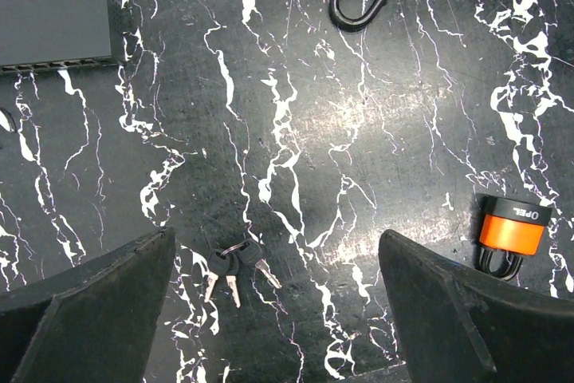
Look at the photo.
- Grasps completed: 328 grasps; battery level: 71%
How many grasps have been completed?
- 328 grasps have been completed.
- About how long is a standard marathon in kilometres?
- About 42 kilometres
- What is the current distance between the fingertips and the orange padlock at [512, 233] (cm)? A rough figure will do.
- about 23 cm
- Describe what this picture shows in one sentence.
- A gripper's two dark fingers reach over a black, white-veined marble-look surface holding a padlock, a small bunch of keys and a few partly visible dark objects.
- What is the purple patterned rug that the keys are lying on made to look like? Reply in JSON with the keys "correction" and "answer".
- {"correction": "The keys are not on a purple patterned rug; they are on a dark surface with white veins.", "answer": "marble"}
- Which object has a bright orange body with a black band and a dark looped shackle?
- A padlock
